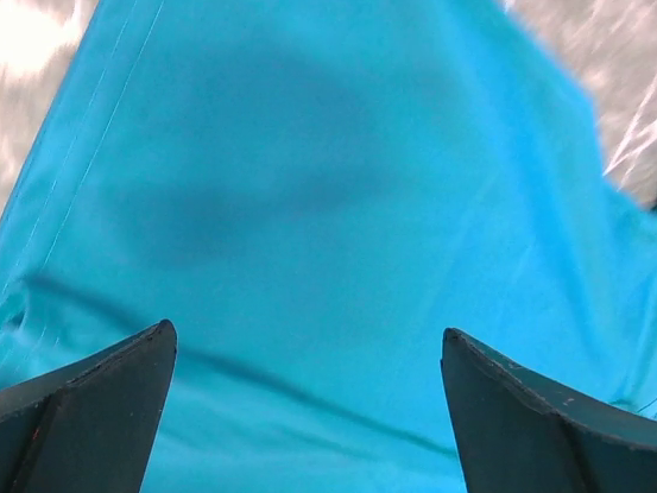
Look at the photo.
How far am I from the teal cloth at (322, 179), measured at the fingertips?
10.1 centimetres in a straight line.
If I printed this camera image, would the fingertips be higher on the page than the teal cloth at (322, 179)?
No.
